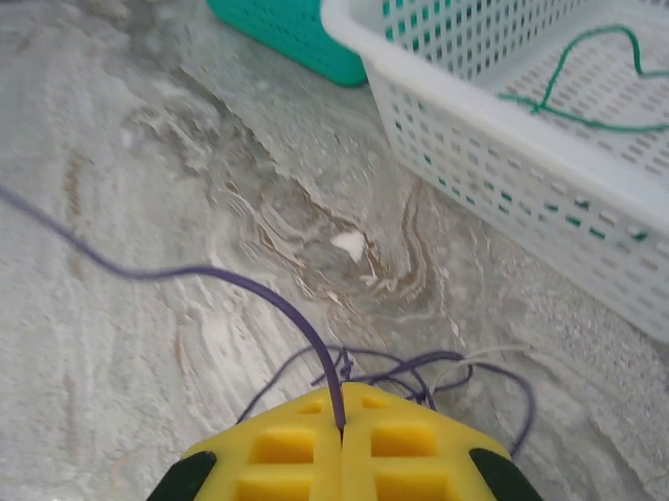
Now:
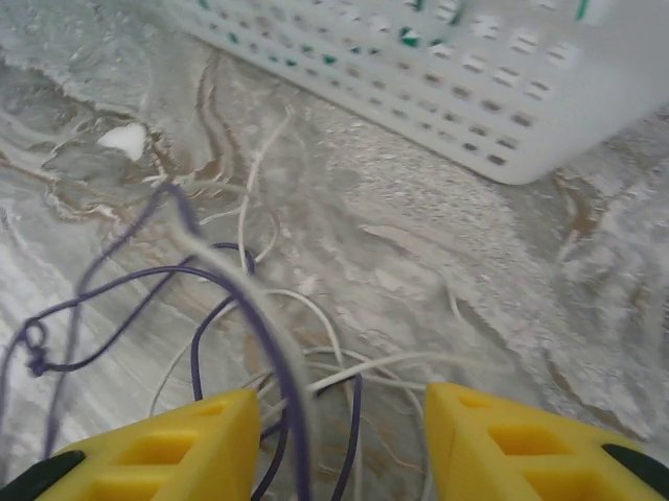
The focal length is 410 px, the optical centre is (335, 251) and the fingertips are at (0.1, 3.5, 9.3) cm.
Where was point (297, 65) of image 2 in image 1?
[489, 212]
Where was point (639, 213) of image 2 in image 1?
out of view
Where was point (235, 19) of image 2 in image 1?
[450, 175]
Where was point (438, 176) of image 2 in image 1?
[595, 319]
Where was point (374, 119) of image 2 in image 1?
[544, 260]
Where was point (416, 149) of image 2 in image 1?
[577, 291]
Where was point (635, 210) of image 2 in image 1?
out of view
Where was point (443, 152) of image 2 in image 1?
[603, 303]
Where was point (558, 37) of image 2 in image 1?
out of view
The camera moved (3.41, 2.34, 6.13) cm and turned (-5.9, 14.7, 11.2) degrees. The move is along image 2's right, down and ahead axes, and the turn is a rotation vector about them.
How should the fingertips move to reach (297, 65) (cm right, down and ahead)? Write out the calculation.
Same point in image 1: (489, 212)
Lens distortion: small
With the camera's turn undone = (489, 212) rotated by (5.9, -14.7, -11.2) degrees = (366, 154)
Shift in y = 154 - 65 = 89 px
Pixels from centre = 154 - 251 = -97 px
Depth = (focal length × move down - pixels from centre × move ahead) / shift = (410 × 2.34 - (-97) × 6.13) / 89 = (959.4 - (-594.61)) / 89 = 1554.01 / 89 = 17.5 cm
Right of the camera = (x - centre x) × depth / focal length = (297 - 335) × 17.5 / 410 = -1.6 cm
Down from the camera = (y - centre y) × depth / focal length = (65 - 251) × 17.5 / 410 = -7.9 cm
Offset = (right, down, depth) - fingertips = (-1.6, -7.9, 17.5) - (0.1, 3.5, 9.3) = (-1.7, -11.4, 8.2) cm
Would closing now pinch that exact spot? no
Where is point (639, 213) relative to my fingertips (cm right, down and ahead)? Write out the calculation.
Same point in image 1: out of view, so can't triangulate
Depth ≈ 17.4 cm
Right of the camera ≈ 13.1 cm
Down from the camera ≈ -1.6 cm
Offset = (right, down, depth) - fingertips = (13.1, -1.6, 17.4) - (0.1, 3.5, 9.3) = (13.0, -5.1, 8.1) cm
Would closing now pinch that exact spot? no
